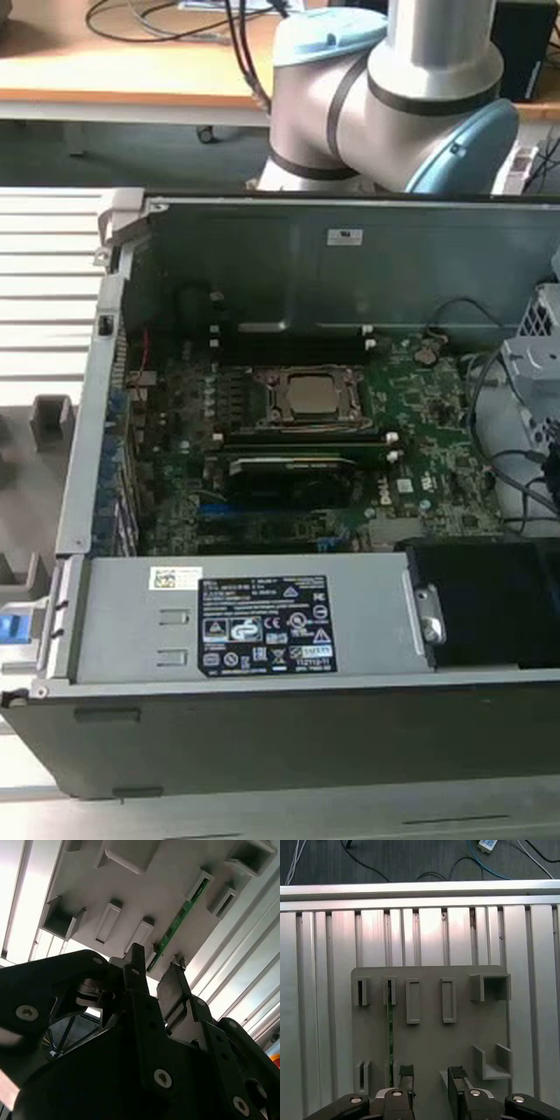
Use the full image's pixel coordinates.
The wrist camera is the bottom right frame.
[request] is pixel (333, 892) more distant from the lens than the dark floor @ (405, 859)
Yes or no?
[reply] No.
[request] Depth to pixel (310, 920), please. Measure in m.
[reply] Pixel (310, 920) lies at roughly 0.324 m from the camera.
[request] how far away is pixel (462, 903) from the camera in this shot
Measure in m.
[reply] Pixel (462, 903) has a depth from the camera of 0.337 m.
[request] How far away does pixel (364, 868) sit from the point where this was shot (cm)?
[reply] The camera is separated from pixel (364, 868) by 117.3 cm.
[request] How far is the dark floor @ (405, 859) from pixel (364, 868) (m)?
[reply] Measured in 3D, the distance from the dark floor @ (405, 859) to pixel (364, 868) is 0.207 m.
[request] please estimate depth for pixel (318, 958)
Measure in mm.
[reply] In this image, the depth of pixel (318, 958) is roughly 323 mm.
